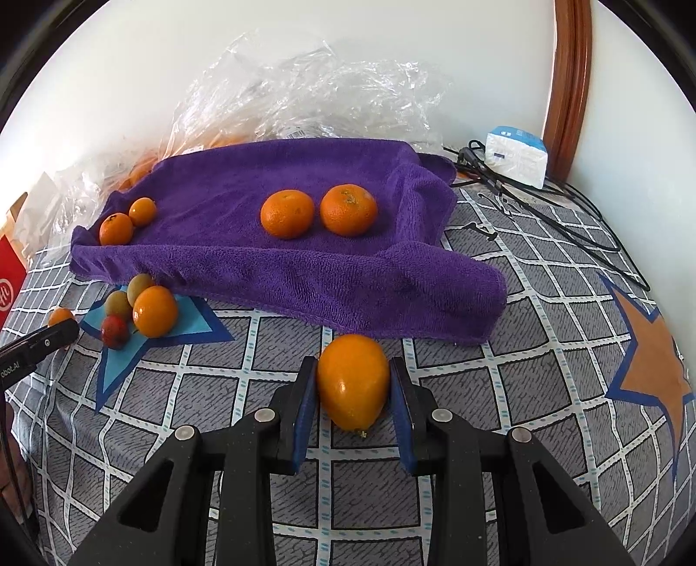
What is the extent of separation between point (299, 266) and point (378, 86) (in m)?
0.305

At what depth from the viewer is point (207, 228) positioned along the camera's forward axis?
208 millimetres

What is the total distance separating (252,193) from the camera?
0.800ft

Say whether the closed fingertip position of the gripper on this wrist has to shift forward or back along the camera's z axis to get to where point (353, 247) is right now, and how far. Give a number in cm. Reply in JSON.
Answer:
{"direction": "forward", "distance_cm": 5.2}

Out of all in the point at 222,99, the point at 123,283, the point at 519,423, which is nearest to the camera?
the point at 519,423

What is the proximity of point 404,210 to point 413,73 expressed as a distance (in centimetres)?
23.4

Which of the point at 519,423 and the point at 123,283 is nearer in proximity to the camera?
the point at 519,423

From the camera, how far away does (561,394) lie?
101mm

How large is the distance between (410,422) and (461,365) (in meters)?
0.064

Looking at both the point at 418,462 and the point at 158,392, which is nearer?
the point at 418,462

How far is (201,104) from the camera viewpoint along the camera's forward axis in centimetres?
29.5

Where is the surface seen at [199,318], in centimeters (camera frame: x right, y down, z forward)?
(-9.8, 1.4, 15.0)

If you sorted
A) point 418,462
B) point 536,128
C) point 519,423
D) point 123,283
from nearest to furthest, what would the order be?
point 418,462
point 519,423
point 123,283
point 536,128

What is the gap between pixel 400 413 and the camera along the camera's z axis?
0.275 feet

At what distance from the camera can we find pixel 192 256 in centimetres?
13.8

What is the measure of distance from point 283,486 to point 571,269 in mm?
253

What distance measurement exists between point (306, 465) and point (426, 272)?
0.103 meters

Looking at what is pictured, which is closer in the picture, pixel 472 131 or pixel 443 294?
pixel 443 294

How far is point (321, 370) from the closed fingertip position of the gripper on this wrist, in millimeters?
29

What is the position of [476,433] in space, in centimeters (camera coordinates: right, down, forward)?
(3.6, 4.0, 6.5)

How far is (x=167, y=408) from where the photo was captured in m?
0.110

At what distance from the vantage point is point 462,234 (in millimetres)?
193

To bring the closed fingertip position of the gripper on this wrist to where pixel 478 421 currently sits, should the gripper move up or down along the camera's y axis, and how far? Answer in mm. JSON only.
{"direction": "down", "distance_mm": 21}

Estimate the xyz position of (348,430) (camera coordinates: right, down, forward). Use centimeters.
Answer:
(-0.2, 5.7, 10.4)

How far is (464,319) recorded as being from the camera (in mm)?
127

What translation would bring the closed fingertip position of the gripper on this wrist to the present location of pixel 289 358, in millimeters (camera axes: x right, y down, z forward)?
(-34, -4, 5)
